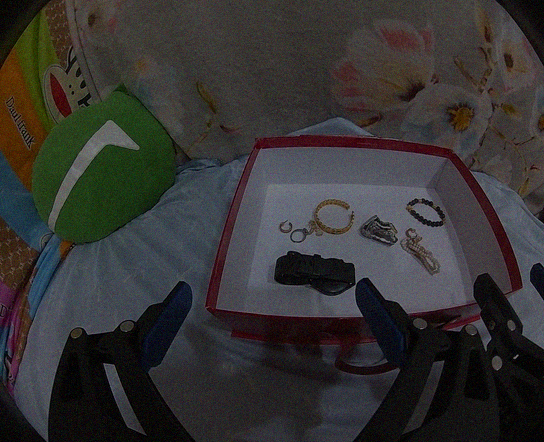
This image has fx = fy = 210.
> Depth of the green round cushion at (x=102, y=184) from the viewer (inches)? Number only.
11.4
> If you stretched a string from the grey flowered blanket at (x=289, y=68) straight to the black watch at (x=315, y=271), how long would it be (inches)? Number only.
11.8
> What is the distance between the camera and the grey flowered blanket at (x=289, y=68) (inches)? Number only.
10.4
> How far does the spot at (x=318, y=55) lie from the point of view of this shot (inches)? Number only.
9.3
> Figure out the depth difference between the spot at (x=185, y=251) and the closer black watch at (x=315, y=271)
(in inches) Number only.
2.5
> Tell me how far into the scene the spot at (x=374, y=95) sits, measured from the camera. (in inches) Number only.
10.6
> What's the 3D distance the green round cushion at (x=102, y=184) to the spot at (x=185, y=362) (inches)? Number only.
13.2
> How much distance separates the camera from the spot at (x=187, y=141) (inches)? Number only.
15.9
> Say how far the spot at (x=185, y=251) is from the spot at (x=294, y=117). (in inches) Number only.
11.5
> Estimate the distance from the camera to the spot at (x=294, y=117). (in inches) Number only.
13.5
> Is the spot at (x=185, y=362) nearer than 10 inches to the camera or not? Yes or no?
yes
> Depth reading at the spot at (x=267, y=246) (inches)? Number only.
11.1
